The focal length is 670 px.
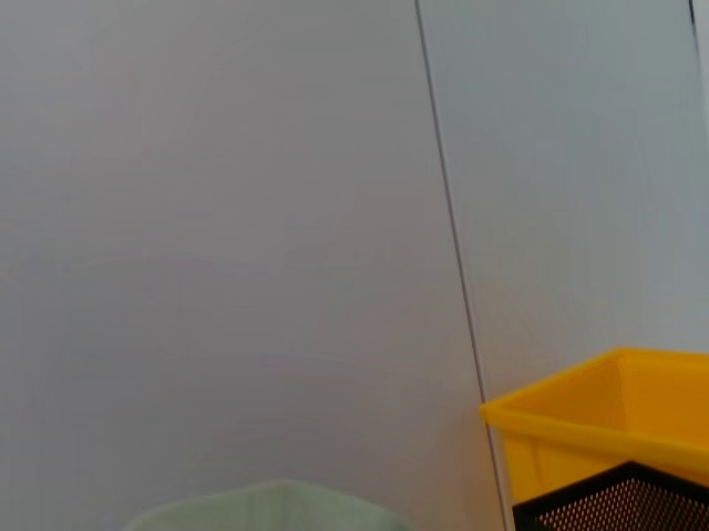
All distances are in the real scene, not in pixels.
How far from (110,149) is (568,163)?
355mm

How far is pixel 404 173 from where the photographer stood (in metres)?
0.410

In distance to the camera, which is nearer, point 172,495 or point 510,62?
point 172,495

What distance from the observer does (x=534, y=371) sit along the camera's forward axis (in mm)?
483

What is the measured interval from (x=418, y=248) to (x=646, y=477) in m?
0.175

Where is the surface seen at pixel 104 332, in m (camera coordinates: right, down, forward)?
(-0.105, 0.027, 0.293)

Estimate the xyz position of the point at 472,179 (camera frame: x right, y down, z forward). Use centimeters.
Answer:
(8.3, -6.0, 45.0)

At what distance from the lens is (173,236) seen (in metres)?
0.314

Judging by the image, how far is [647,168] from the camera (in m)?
0.599

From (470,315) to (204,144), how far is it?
0.210 meters

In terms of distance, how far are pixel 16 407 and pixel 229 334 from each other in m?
0.098

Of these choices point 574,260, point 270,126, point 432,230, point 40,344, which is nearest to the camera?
point 40,344

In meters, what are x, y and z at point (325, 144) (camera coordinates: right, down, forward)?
(-0.012, -0.069, 0.372)

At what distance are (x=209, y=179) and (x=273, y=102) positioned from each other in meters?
0.057

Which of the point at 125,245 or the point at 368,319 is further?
the point at 368,319

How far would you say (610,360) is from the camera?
0.472 metres

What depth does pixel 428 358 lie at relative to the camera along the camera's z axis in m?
0.416

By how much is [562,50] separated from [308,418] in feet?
1.146

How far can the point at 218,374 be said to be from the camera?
0.327 m

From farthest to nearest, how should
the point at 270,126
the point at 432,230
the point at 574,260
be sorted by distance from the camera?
the point at 574,260 > the point at 432,230 > the point at 270,126

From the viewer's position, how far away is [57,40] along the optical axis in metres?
0.284

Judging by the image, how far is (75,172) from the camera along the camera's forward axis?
288 mm

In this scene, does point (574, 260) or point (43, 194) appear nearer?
point (43, 194)
